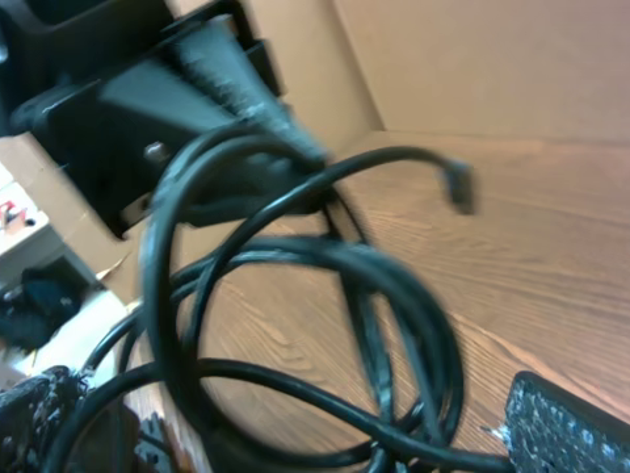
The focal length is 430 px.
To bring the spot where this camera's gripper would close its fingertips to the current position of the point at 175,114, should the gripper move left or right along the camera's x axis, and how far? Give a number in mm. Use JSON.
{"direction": "left", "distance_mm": 41}

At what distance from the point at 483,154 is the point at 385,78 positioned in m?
0.325

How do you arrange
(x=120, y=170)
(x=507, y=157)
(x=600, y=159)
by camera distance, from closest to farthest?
(x=120, y=170), (x=600, y=159), (x=507, y=157)

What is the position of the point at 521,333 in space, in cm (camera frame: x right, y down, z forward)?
(21.6, 10.1, 45.0)

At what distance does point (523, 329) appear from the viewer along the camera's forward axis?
1.487 ft

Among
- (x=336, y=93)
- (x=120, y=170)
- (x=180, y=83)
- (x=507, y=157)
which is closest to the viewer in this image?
(x=180, y=83)

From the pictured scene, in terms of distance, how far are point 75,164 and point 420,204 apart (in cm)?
64.8

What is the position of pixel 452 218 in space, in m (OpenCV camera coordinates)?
(0.212, -0.027, 0.665)

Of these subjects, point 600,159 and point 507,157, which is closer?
point 600,159

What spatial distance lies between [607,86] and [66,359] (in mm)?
2916

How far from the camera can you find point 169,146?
144 mm

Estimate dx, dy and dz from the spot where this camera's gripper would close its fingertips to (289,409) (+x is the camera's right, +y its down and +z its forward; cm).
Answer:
(-2.8, 17.2, 41.4)

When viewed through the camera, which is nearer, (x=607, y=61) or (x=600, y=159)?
(x=607, y=61)

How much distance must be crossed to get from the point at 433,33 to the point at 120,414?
0.775m

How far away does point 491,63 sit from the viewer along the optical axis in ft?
2.366

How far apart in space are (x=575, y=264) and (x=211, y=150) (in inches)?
19.64

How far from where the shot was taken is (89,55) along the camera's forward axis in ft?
0.491

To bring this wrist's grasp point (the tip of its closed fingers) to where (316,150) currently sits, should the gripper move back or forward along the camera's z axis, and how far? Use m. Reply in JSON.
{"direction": "forward", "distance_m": 0.027}

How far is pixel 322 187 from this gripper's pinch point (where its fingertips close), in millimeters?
54

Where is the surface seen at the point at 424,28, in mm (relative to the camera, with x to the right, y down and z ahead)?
(203, -387, 792)

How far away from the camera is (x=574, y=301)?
45.2 centimetres

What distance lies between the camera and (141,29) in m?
0.157

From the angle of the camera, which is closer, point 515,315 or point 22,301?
point 515,315

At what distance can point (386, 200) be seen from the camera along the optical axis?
80.4 centimetres

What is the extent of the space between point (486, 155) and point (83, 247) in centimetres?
81.2

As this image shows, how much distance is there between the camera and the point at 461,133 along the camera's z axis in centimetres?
87.8

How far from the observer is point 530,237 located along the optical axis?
0.556 metres
